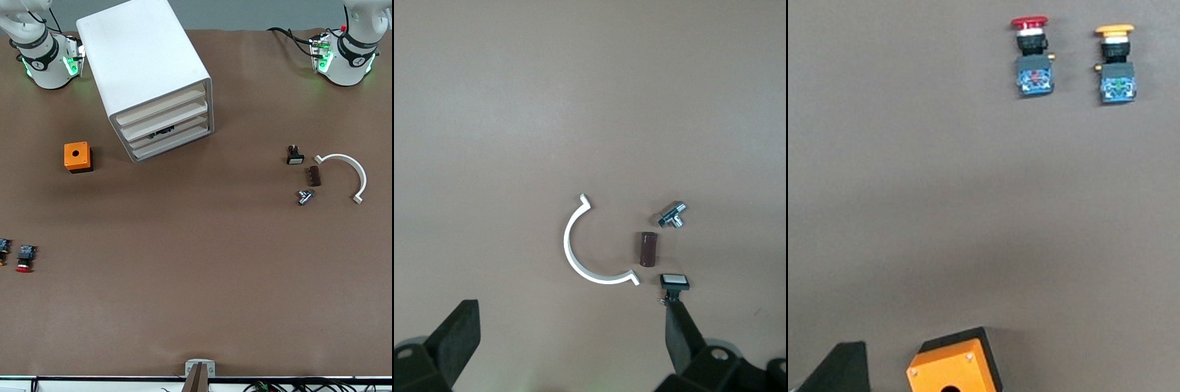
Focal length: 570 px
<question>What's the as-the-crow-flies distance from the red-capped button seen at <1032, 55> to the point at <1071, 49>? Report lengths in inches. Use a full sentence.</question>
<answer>The 3D distance between the red-capped button seen at <1032, 55> and the point at <1071, 49> comes to 2 in.</answer>
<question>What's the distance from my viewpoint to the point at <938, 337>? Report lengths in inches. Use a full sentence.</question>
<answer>From the viewpoint of this photo, the point at <938, 337> is 26 in away.</answer>
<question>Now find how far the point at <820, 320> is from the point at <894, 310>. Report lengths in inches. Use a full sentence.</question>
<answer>Measured in 3D, the distance from the point at <894, 310> to the point at <820, 320> is 3 in.</answer>
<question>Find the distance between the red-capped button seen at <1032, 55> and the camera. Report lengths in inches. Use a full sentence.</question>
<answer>In camera coordinates, the red-capped button seen at <1032, 55> has a depth of 22 in.</answer>
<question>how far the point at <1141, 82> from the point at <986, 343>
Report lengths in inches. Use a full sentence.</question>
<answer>A straight line from the point at <1141, 82> to the point at <986, 343> would be 13 in long.</answer>
